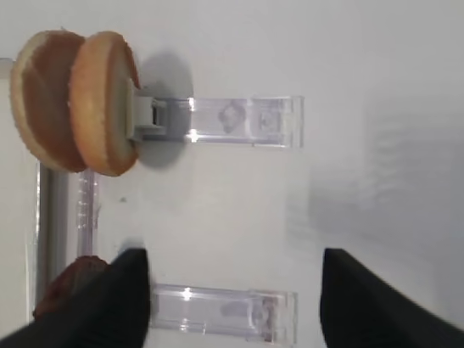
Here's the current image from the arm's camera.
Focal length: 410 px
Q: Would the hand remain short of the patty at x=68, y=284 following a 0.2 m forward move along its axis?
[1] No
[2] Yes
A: [1]
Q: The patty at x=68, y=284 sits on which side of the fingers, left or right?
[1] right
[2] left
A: [2]
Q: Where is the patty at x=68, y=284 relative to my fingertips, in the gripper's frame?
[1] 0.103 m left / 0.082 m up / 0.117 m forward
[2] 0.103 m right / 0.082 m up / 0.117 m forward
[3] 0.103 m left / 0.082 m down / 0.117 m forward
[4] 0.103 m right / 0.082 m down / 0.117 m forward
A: [3]
